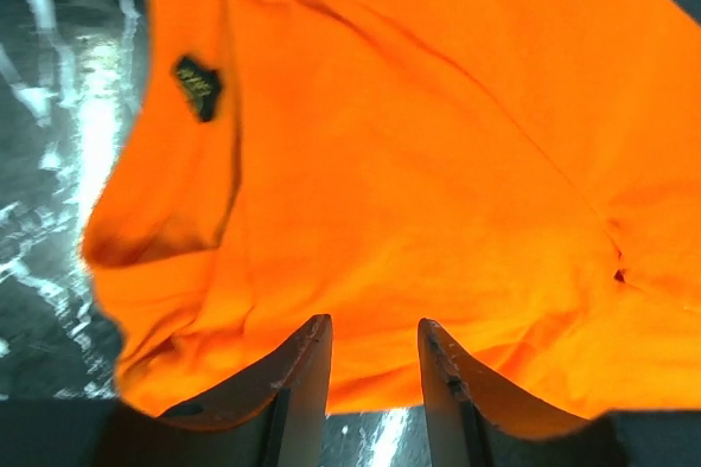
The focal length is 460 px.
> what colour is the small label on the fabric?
black with yellowish markings
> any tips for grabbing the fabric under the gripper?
pinch a raised fold, lift gently
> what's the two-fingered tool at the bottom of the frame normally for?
It's a gripper, used for grasping and moving objects.
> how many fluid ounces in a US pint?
16 fluid ounces
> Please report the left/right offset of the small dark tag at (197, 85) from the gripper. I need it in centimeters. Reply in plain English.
Laterally, the small dark tag at (197, 85) lies away from the gripper tips by 5.8 centimeters left.
